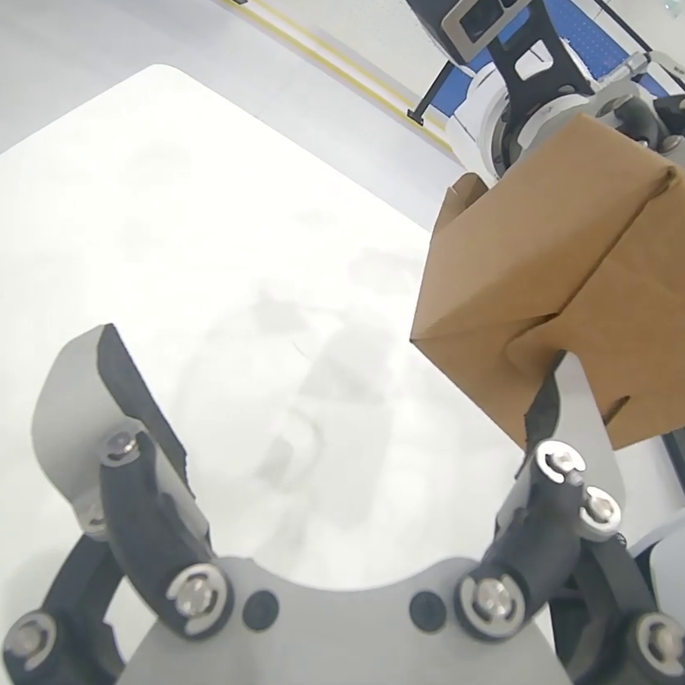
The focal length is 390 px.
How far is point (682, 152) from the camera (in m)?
0.133
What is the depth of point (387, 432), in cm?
36.6
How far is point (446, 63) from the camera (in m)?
2.521
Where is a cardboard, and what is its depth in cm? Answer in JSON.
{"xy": [593, 252], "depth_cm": 9.6}
